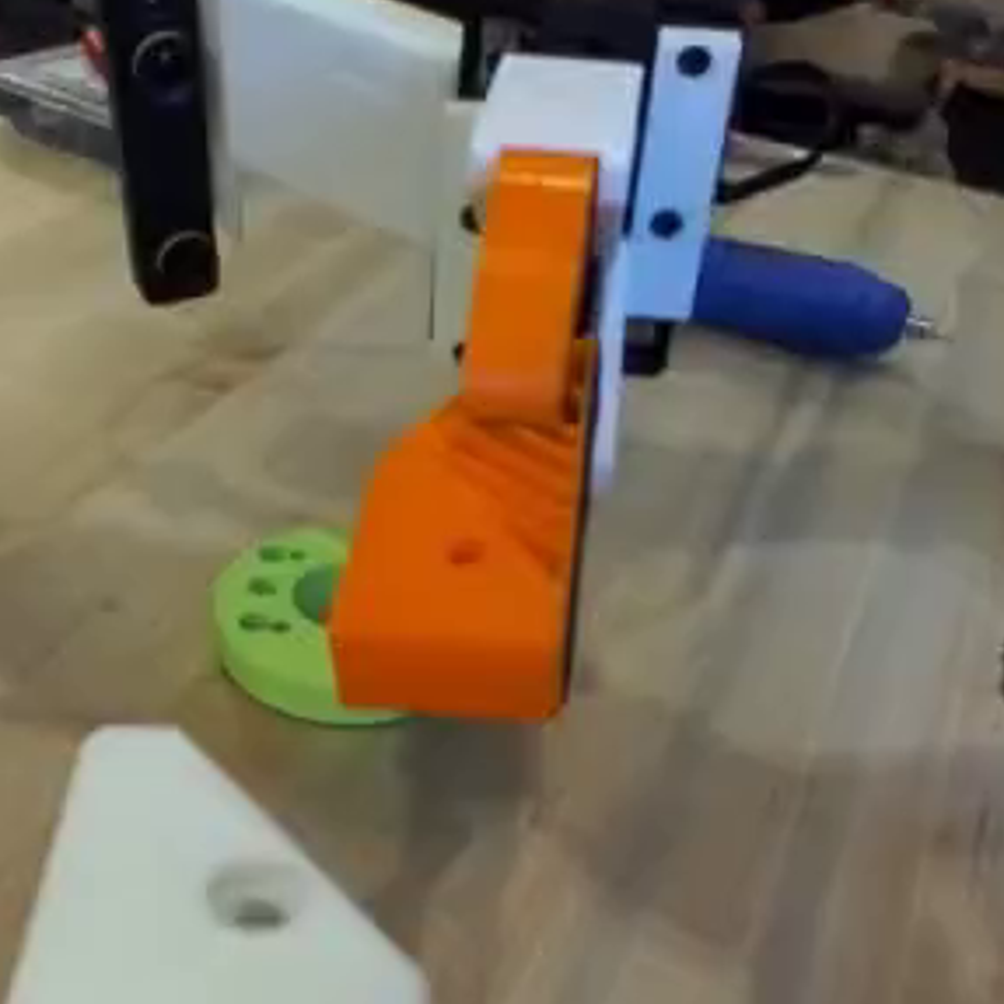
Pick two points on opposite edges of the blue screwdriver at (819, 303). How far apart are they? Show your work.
True span ≈ 4.7 cm
Edges: (808, 355), (829, 259)
Span in the image = √((829 - 808)² + (355 - 259)²) = 98 px
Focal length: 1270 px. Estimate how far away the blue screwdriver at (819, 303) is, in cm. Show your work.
Depth = focal length · true span / span in the image = 1270 · 4.7 / 98 = 60.9 cm
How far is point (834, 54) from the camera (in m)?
1.533
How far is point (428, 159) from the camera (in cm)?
33.7
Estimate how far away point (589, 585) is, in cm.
47.7
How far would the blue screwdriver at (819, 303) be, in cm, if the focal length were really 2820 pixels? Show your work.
Depth = focal length · true span / span in the image = 2820 · 4.7 / 98 = 135.2 cm
